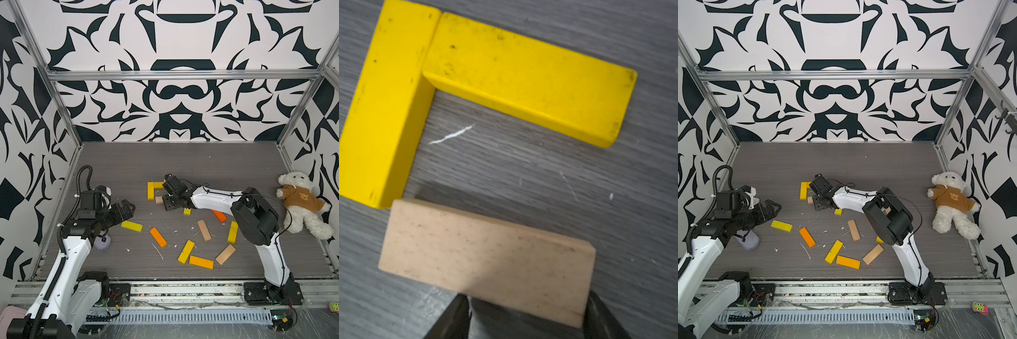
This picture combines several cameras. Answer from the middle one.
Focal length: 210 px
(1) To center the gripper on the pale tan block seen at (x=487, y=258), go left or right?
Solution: left
